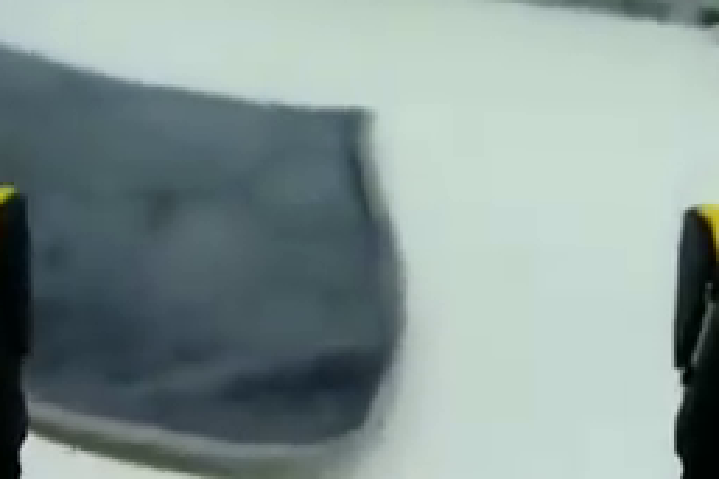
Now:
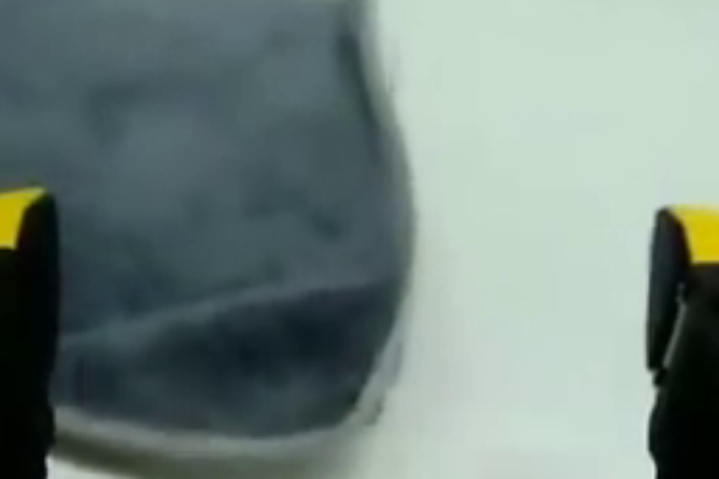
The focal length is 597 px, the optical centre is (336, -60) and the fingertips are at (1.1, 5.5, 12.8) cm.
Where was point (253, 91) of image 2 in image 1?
[268, 196]
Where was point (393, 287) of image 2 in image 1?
[387, 348]
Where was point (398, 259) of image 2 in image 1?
[392, 325]
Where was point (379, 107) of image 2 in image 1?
[374, 211]
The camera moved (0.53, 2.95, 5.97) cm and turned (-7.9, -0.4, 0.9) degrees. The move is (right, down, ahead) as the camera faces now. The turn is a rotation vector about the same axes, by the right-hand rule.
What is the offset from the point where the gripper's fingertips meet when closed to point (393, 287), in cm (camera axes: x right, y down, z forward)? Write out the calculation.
Match in image 1: (387, 348)
Lens distortion: too large to triangulate
Estimated depth ≈ 15.5 cm
Right of the camera ≈ 1.7 cm
Down from the camera ≈ 10.2 cm
From the fingertips = (right, down, depth) - fingertips = (1.7, 10.2, 15.5) - (1.1, 5.5, 12.8) = (0.6, 4.7, 2.7) cm
If I closed now, would that point be between the fingertips? no
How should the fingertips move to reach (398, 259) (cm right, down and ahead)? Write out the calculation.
Match in image 1: (392, 325)
Lens distortion: too large to triangulate
Estimated depth ≈ 17.1 cm
Right of the camera ≈ 2.0 cm
Down from the camera ≈ 10.2 cm
From the fingertips = (right, down, depth) - fingertips = (2.0, 10.2, 17.1) - (1.1, 5.5, 12.8) = (0.9, 4.7, 4.3) cm
If I closed now, would that point be between the fingertips? no
